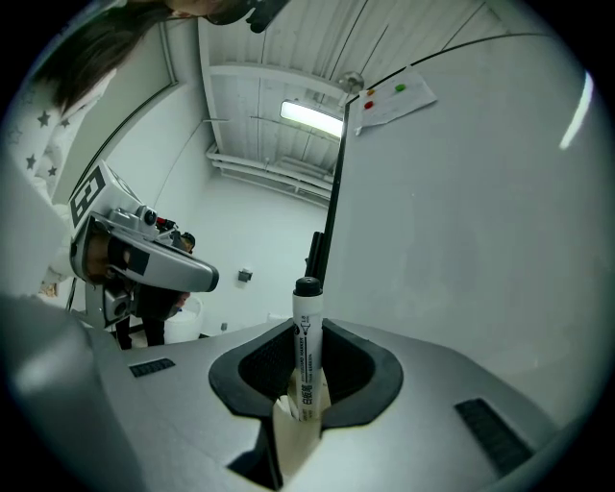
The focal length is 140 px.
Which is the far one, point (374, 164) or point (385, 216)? point (374, 164)
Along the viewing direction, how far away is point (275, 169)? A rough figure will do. about 187 cm
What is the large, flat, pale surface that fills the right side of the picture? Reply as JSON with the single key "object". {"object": "whiteboard"}
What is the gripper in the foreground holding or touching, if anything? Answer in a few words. A white marker with a black cap
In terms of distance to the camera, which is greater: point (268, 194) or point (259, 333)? point (268, 194)
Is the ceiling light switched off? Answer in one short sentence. No, the ceiling light is on.
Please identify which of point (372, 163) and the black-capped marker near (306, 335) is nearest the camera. the black-capped marker near (306, 335)
